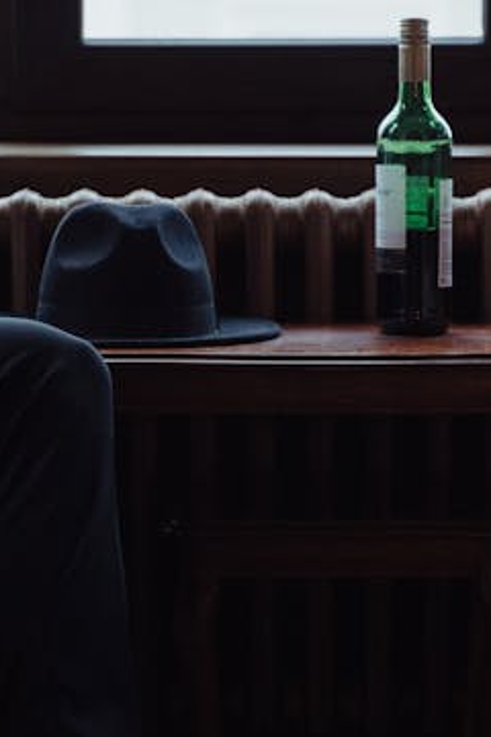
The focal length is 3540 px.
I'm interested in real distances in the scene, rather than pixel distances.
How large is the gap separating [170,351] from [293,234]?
25.7 inches

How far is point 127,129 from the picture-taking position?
15.5 ft

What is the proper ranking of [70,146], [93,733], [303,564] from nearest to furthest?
[93,733] → [303,564] → [70,146]

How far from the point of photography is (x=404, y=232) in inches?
153

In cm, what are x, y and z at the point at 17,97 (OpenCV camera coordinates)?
(-30, -36, 472)

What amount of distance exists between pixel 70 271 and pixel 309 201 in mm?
542

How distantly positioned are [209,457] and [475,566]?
1.93 ft

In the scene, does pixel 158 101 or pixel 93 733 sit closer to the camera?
pixel 93 733

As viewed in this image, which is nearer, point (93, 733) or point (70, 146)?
point (93, 733)

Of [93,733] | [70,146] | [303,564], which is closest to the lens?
[93,733]

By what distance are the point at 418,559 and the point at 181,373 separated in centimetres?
35

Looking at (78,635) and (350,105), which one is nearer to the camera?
(78,635)

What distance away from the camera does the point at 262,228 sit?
4.27m

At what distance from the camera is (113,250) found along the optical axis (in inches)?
150

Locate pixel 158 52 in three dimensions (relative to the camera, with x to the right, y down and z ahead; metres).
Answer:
(-0.12, -0.42, 4.71)

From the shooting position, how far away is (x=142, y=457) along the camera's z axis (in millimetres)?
4272

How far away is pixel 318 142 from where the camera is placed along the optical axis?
472 centimetres

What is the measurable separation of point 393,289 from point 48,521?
824 millimetres

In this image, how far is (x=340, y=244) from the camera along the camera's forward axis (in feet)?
14.3

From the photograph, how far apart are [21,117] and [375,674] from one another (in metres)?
0.93

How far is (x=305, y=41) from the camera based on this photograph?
472cm

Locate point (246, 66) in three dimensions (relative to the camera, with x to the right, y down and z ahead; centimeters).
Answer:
(0, -40, 471)

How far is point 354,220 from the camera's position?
431 cm
